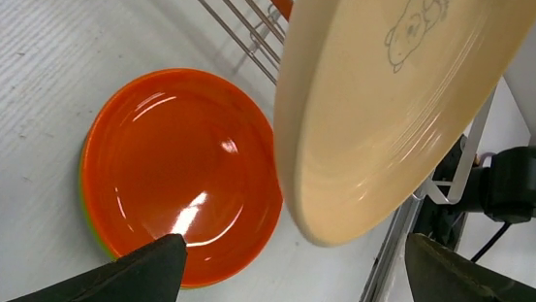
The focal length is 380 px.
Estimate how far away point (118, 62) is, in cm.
26.2
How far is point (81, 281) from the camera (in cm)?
9.6
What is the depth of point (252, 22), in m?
0.337
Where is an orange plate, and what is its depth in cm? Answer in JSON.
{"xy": [178, 171], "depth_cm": 27.6}
